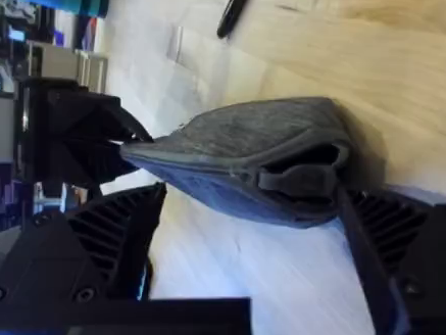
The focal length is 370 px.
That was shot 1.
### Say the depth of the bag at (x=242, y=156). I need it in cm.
20.6

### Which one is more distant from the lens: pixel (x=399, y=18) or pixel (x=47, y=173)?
pixel (x=47, y=173)

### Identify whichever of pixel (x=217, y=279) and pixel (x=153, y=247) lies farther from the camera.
pixel (x=153, y=247)

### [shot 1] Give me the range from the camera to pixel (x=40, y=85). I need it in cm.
35.1

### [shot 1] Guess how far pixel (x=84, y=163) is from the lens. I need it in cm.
35.8

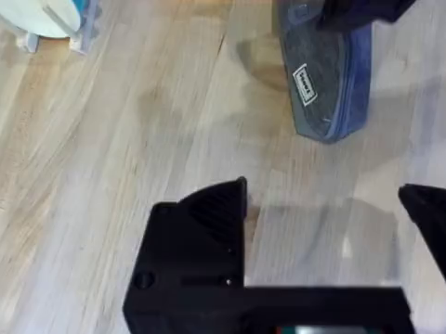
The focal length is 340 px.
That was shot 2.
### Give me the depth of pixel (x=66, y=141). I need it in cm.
40.6

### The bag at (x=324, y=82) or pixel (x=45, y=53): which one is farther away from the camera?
pixel (x=45, y=53)

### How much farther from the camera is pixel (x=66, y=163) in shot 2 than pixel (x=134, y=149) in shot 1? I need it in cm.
9.6

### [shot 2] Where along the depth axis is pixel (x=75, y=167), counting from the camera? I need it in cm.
39.7

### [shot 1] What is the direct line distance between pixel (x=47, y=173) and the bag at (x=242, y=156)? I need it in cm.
24.0

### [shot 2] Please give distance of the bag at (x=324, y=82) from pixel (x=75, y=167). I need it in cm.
28.6

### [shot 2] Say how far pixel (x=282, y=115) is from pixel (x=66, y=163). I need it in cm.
25.1

